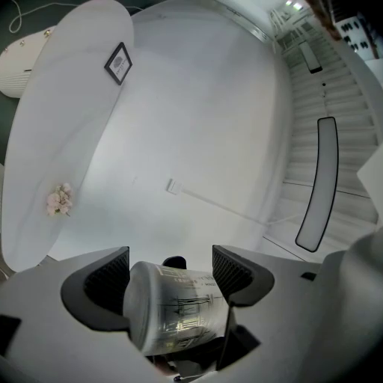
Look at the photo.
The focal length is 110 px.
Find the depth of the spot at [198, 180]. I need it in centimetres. 93.0 cm
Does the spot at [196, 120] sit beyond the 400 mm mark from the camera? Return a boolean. True
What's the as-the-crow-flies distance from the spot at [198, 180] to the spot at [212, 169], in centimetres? 15.9 cm
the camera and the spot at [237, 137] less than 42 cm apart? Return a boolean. False
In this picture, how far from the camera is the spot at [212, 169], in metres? 0.952 m
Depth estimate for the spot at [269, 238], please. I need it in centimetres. 121.9 cm
